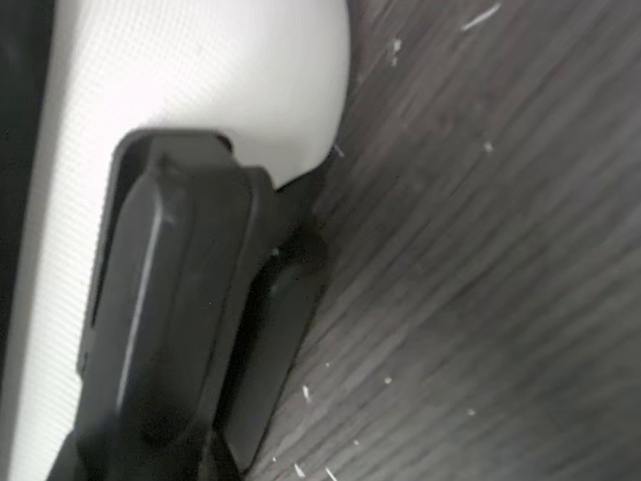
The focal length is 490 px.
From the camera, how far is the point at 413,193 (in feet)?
0.395

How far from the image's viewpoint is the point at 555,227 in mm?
105

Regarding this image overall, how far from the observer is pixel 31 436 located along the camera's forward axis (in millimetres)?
81

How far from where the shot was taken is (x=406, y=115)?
119 millimetres

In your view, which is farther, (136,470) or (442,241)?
(442,241)

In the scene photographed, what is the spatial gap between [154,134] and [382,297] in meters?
0.073

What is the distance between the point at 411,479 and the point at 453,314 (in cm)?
3.7

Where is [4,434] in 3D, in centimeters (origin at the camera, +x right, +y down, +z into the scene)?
(-5.3, 3.2, 7.7)

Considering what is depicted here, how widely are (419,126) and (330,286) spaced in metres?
0.044

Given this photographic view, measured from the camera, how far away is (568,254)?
4.10 inches

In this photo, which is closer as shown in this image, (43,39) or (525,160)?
(43,39)

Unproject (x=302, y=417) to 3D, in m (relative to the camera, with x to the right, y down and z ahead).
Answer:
(-0.007, 0.044, 0.147)

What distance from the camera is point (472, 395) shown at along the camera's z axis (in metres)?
0.117

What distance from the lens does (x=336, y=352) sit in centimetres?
13.8

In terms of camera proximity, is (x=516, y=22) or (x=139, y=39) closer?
(x=139, y=39)

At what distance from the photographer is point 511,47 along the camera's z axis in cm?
10.5

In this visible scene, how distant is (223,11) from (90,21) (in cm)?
2.3

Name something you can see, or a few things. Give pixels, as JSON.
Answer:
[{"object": "black handle", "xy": [179, 262]}]
